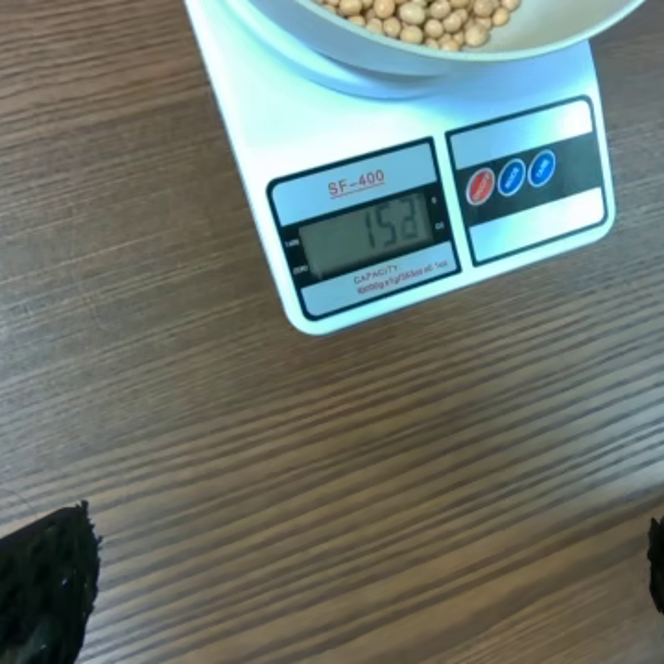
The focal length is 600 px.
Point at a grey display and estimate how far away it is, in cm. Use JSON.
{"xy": [380, 229], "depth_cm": 23.4}
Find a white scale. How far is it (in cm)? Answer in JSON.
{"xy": [426, 190], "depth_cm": 23.6}
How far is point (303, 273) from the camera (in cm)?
22.9
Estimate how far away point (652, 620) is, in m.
0.315
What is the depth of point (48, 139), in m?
0.217
